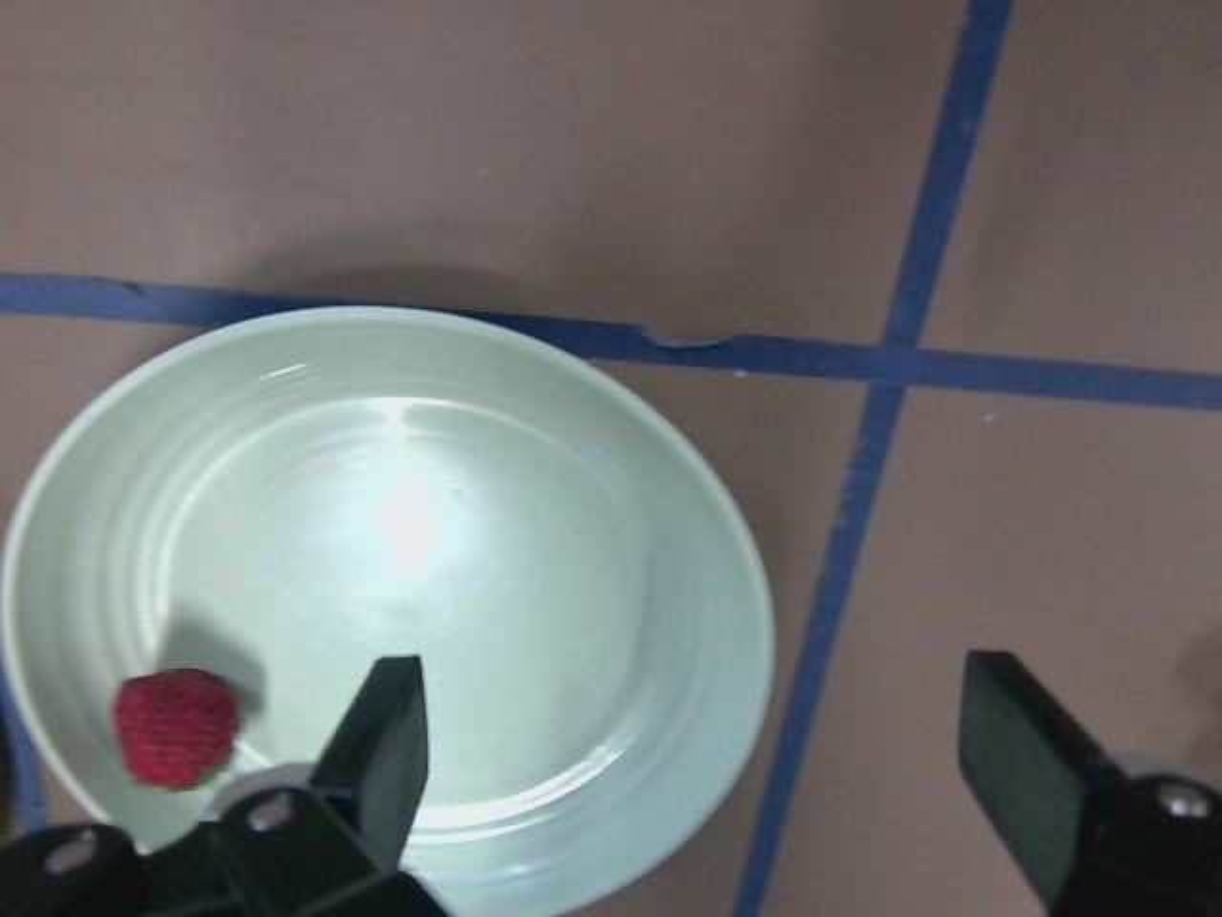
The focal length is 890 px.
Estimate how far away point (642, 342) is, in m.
0.220
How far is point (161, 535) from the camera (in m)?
0.231
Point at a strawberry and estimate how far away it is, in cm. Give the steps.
Location: (176, 717)
Edge pixels: (176, 669), (176, 788)
Span in pixels = 788 − 669 = 119 px
Real span ≈ 3.1 cm
Distance = focal length × real span / span in pixels = 890 × 3.1 / 119 = 23.2 cm
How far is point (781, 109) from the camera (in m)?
0.197
